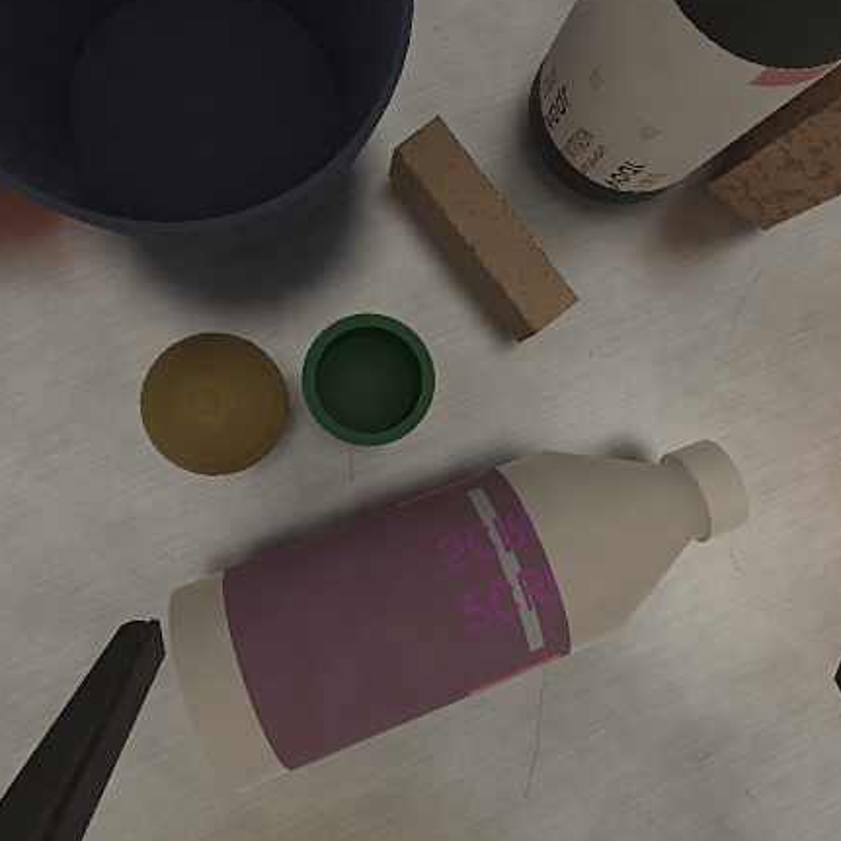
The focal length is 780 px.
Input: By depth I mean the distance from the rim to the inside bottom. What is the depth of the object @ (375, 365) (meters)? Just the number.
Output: 0.024
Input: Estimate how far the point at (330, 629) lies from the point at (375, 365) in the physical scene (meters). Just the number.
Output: 0.091
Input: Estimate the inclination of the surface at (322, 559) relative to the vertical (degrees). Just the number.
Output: 32
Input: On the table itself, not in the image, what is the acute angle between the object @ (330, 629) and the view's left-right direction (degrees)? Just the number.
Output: 20
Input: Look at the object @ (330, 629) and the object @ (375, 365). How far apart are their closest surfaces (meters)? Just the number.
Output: 0.018
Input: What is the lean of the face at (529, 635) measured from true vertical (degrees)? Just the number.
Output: 64
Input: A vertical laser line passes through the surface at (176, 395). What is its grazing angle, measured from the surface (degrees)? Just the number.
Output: 68
